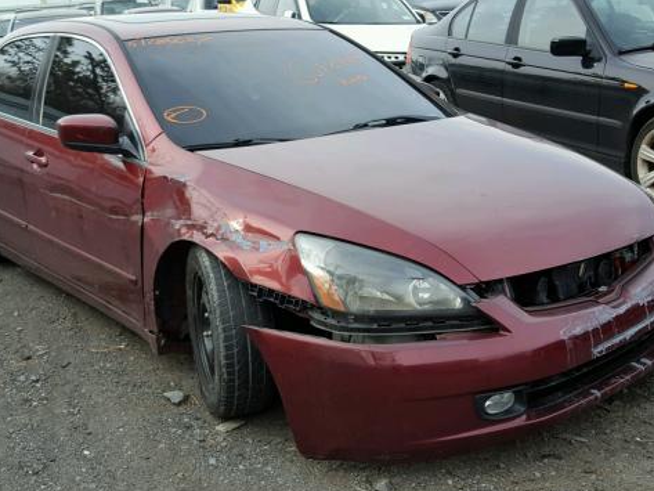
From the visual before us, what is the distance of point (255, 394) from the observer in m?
3.42

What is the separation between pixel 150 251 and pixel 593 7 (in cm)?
457

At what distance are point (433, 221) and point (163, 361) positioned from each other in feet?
5.71

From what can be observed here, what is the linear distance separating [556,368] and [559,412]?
0.58 feet

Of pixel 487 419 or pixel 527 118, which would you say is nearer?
pixel 487 419

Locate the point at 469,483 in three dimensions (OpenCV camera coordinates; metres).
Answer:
(0.47, 0.79, 3.06)

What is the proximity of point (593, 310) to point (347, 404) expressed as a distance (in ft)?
2.82

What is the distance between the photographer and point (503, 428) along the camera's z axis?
2.93 meters

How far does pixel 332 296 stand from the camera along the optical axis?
2.95 m

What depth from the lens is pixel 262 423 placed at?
11.7 feet

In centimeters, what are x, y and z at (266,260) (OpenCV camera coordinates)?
(-21, 5, 313)

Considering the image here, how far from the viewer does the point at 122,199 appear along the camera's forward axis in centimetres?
385

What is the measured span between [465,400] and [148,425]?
1.39 meters

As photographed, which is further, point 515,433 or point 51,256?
point 51,256

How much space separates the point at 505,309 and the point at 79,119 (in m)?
1.95

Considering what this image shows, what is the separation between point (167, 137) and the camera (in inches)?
149

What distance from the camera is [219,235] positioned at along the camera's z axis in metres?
3.31

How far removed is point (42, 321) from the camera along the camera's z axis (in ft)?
16.1

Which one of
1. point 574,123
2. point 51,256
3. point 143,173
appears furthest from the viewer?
point 574,123

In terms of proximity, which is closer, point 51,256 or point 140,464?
point 140,464

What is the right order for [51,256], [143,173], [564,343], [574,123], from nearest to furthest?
1. [564,343]
2. [143,173]
3. [51,256]
4. [574,123]

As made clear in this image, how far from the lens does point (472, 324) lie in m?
2.89

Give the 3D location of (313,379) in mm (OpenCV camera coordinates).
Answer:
(-45, 432, 2961)
